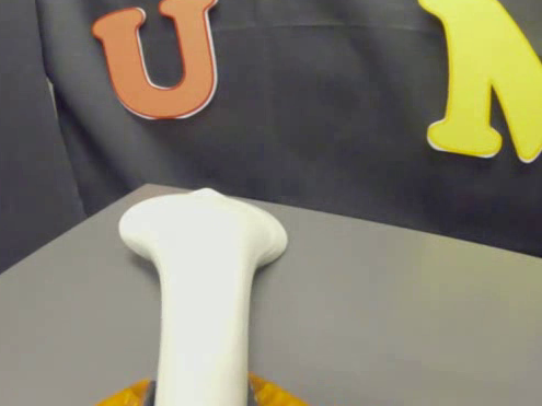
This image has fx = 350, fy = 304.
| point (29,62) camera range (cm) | 57.1 |
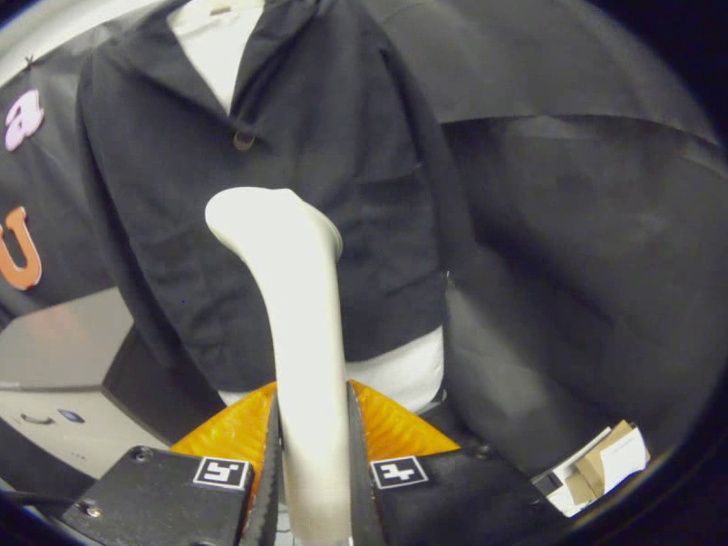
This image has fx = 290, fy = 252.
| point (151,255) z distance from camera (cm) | 24.2 |
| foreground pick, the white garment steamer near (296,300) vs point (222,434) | point (222,434) |
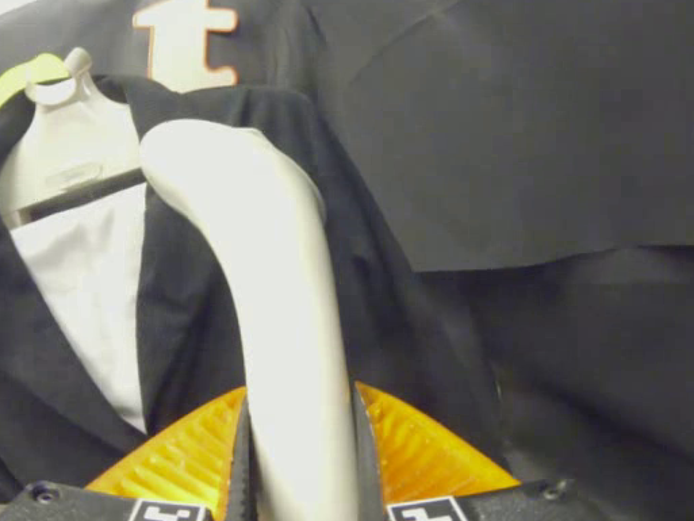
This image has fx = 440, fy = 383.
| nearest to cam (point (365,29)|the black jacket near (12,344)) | black jacket near (12,344) |
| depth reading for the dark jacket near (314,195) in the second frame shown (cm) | 27.2 |
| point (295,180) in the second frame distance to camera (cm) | 25.9 |
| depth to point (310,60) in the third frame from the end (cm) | 51.6 |
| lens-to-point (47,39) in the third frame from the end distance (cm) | 56.6 |
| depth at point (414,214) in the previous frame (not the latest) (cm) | 32.4 |
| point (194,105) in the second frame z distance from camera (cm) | 19.2 |
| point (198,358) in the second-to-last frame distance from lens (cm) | 30.0 |
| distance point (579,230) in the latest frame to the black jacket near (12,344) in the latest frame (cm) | 50.8 |
